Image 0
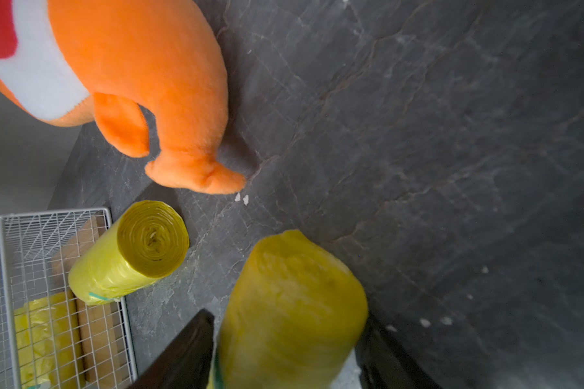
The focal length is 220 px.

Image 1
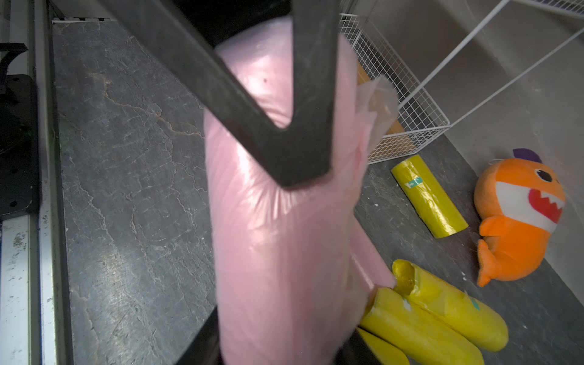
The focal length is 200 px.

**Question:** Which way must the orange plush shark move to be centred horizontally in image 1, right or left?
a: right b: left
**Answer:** b

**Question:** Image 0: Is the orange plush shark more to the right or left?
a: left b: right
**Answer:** a

